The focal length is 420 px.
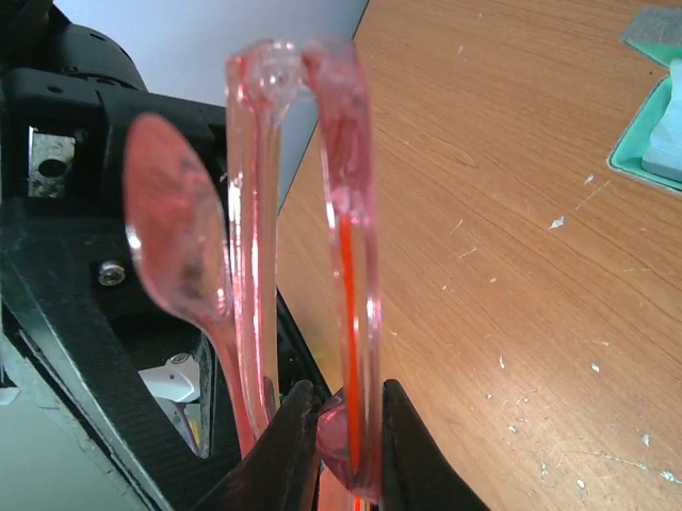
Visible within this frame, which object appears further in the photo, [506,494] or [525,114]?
[525,114]

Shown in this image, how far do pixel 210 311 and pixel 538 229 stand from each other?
0.981ft

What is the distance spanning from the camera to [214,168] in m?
0.114

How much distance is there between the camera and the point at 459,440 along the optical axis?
0.366 meters

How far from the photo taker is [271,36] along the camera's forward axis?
2.031ft

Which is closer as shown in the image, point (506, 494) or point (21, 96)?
point (21, 96)

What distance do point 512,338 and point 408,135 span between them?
251 millimetres

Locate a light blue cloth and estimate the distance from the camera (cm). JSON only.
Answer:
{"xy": [669, 149], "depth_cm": 26.4}

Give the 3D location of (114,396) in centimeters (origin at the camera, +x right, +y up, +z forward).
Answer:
(-4.8, -3.0, 8.7)

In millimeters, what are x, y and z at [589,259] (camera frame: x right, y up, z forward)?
(180, -4, 299)

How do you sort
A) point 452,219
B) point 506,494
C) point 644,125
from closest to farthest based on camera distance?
1. point 644,125
2. point 506,494
3. point 452,219

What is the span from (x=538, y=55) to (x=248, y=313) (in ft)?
1.194

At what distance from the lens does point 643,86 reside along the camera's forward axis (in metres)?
0.284

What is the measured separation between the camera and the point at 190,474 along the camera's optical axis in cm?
8.9

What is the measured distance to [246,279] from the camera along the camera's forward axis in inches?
4.13

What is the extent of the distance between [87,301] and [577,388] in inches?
12.35

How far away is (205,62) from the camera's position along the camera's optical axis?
603 mm

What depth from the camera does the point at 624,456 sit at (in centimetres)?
26.5
